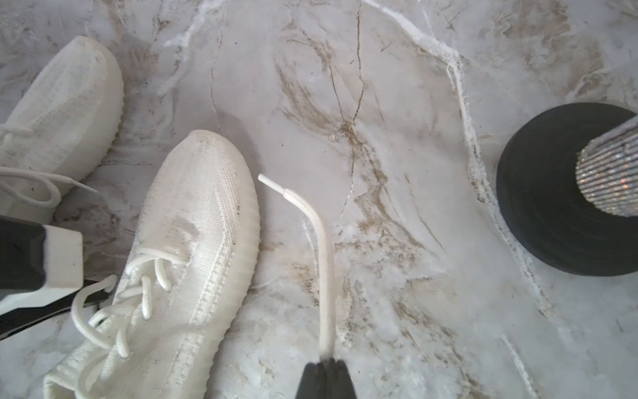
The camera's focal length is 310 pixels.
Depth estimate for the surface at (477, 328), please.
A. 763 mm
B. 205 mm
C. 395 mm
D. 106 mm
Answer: B
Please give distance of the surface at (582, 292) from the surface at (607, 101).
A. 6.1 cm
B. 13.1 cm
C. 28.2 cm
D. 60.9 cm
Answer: B
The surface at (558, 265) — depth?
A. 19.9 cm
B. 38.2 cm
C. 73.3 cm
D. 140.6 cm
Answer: A
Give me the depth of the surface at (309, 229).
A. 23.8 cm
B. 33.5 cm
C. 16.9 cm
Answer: A
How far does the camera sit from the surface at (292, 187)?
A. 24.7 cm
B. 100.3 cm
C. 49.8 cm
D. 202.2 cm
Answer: A
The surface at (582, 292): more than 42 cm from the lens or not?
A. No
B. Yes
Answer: A
